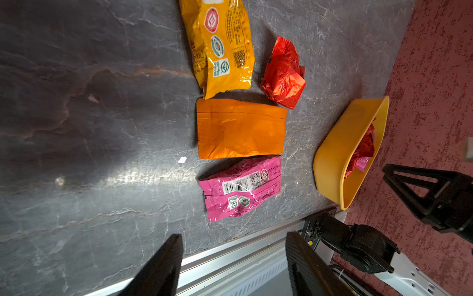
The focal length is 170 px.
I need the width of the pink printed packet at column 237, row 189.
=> 5.5 centimetres.
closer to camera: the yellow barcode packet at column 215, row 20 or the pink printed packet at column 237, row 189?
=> The yellow barcode packet.
